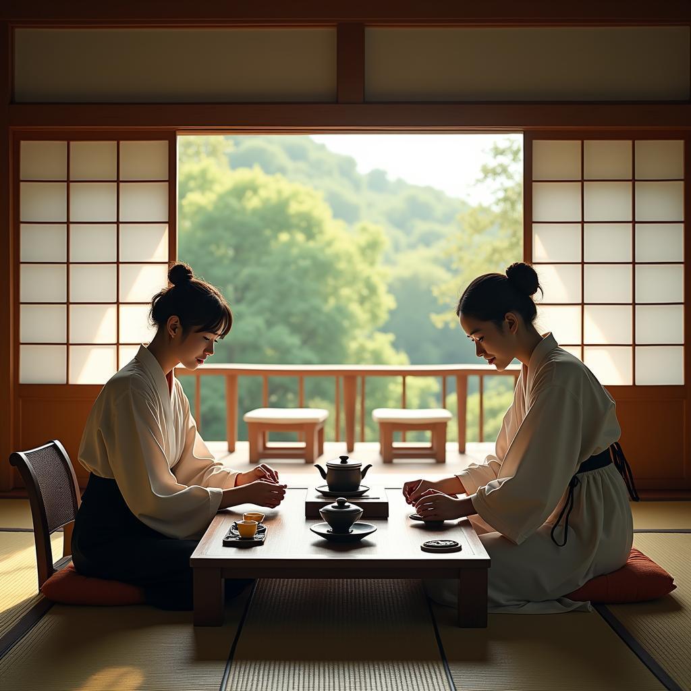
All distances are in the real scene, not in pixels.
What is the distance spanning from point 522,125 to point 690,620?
304cm

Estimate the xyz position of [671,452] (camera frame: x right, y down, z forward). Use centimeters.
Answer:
(193, 63, 469)

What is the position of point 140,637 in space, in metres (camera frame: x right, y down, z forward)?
(-0.59, 0.85, 2.29)

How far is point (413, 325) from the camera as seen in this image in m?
18.2

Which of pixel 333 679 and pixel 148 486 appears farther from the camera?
pixel 148 486

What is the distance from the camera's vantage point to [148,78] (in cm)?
465

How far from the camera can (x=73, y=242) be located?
16.0 feet

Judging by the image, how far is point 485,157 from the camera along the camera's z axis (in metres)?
13.2

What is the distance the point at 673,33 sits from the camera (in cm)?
465

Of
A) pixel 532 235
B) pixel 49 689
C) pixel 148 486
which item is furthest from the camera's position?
pixel 532 235

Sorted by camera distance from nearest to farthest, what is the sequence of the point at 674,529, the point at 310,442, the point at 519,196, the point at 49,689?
the point at 49,689 → the point at 674,529 → the point at 310,442 → the point at 519,196

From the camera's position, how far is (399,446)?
604 cm

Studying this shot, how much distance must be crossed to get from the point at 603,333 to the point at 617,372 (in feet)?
0.82

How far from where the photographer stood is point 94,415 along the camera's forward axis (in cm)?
254

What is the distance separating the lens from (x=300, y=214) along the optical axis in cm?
1445

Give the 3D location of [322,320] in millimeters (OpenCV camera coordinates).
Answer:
(-419, -469, 14680)

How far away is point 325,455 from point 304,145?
1369 cm

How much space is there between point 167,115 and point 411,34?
1.50 m

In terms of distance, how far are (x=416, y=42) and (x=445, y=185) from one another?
47.4 feet

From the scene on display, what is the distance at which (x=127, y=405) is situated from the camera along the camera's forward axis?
253cm

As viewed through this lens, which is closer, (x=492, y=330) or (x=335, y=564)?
(x=335, y=564)

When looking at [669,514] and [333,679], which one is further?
[669,514]

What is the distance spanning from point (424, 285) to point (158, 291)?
13.8 metres
